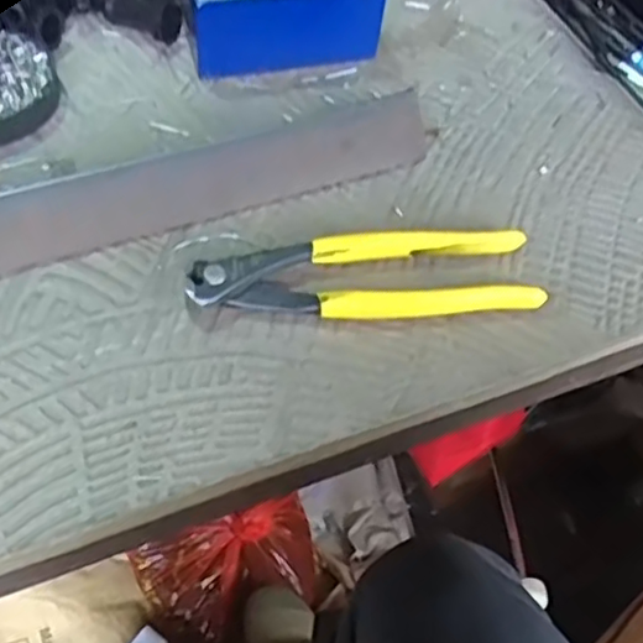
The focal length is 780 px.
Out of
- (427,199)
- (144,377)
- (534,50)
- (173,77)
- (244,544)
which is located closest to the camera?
(144,377)

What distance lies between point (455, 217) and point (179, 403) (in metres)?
0.182

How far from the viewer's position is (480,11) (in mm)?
538

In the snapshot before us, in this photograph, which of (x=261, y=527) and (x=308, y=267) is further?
(x=261, y=527)

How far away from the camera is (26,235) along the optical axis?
370 millimetres

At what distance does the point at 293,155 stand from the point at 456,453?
502 mm

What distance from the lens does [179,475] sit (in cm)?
30.9

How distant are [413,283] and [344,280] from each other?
1.31 inches

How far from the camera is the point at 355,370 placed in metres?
0.353

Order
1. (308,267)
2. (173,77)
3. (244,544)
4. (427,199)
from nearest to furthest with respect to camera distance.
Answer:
(308,267)
(427,199)
(173,77)
(244,544)

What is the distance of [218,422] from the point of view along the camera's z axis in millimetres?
328

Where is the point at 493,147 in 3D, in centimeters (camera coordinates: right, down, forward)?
(9.5, -9.5, 45.6)

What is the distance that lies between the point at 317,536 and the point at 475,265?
30.99 inches

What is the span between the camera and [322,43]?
1.575ft

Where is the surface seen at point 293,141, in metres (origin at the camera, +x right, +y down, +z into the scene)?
(-0.015, -0.092, 0.419)

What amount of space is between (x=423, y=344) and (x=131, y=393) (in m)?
0.134

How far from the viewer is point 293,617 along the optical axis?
0.862 m

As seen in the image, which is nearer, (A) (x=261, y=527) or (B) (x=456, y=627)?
(B) (x=456, y=627)

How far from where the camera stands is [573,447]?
1007mm

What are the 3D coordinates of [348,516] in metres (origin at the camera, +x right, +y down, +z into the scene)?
(0.038, 0.287, 1.126)

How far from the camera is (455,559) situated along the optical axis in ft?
1.578

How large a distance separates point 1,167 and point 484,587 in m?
0.366

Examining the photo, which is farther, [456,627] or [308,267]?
[456,627]
